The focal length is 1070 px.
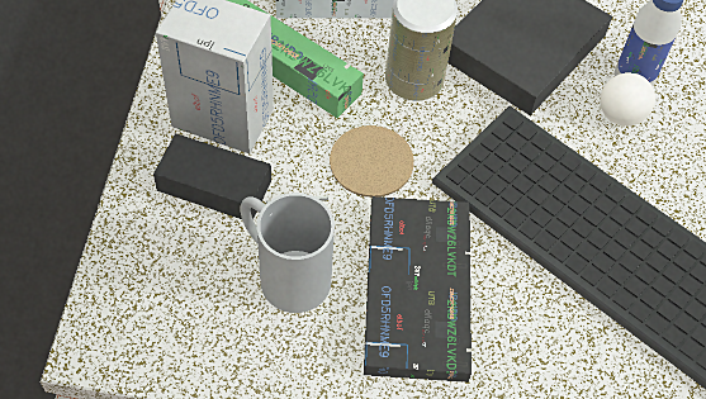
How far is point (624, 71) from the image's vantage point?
119.8 centimetres

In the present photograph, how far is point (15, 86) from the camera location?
1366 mm

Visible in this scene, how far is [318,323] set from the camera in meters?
1.044

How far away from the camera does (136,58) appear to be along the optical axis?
75.76 inches

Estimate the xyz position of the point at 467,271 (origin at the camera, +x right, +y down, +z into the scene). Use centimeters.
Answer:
(11.1, 7.1, 105.7)

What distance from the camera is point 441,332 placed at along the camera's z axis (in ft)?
3.349

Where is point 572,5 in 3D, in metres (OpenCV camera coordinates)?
(0.246, -0.218, 1.230)

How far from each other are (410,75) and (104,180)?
0.850 metres

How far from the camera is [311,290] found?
101.6 cm

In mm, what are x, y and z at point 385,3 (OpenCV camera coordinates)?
(37, -224, 1232)

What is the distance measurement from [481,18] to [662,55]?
0.651 feet

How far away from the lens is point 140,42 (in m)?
1.933

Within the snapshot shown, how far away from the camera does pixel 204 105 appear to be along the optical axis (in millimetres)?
1101

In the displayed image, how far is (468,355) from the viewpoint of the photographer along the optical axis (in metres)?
1.010
